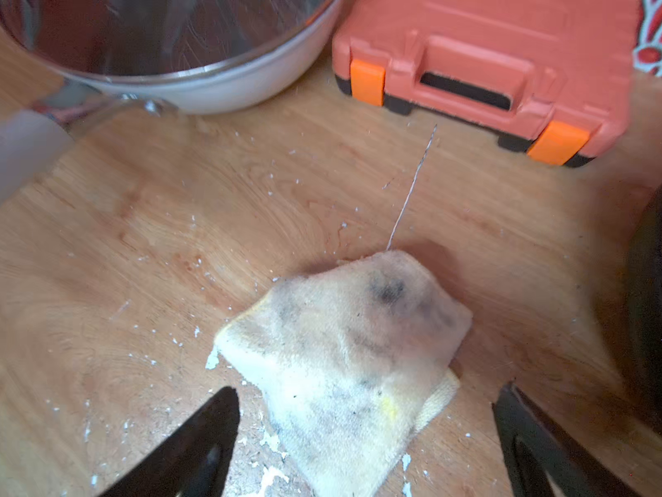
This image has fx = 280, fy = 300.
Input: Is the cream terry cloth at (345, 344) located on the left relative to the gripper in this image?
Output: yep
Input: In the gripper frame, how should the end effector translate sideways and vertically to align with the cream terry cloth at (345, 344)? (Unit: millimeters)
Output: left: 17 mm and down: 56 mm
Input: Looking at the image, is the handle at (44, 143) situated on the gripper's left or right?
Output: left
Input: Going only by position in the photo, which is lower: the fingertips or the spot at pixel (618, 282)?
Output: the fingertips
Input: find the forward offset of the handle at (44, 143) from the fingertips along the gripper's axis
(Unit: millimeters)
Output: 127 mm
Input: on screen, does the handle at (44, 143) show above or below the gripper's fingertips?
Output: above
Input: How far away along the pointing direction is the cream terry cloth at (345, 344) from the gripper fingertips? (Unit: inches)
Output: 3.1 in
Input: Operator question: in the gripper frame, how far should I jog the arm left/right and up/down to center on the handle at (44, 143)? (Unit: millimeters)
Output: left: 217 mm and up: 60 mm
